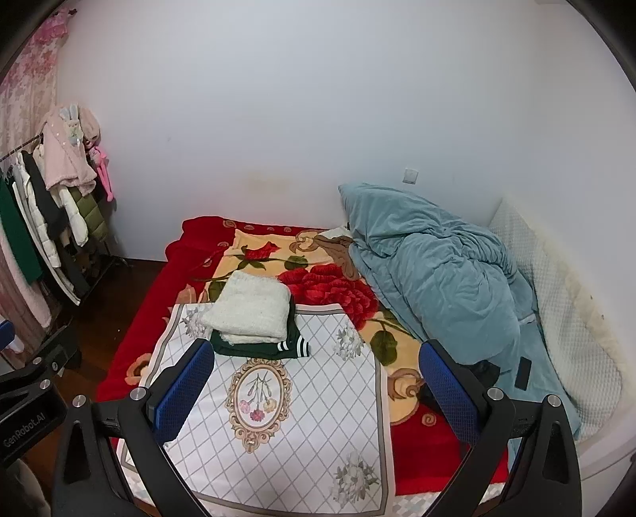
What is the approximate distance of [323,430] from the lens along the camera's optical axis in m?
0.724

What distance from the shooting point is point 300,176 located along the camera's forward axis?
4.192ft

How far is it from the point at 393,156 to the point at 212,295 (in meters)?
1.171

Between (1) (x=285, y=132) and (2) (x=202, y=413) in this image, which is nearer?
(2) (x=202, y=413)

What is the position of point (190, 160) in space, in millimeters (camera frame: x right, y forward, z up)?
(-774, 1201, 629)

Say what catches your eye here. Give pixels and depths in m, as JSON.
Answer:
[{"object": "rumpled teal duvet", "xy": [437, 275], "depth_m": 0.964}]

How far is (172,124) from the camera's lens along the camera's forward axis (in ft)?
3.422

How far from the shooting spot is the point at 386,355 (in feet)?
3.219

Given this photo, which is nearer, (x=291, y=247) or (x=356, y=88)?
(x=356, y=88)

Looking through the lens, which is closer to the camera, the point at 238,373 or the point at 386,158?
the point at 238,373

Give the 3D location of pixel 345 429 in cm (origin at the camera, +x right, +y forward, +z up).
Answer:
(9.0, 73.4, -58.8)

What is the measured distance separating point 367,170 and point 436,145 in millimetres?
429

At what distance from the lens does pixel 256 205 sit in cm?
139.9

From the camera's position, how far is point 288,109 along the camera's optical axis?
1.042m

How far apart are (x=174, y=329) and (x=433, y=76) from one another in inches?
68.49

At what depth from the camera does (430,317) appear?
858mm

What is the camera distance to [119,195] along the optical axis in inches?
51.62

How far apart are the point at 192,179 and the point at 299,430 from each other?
4.707ft
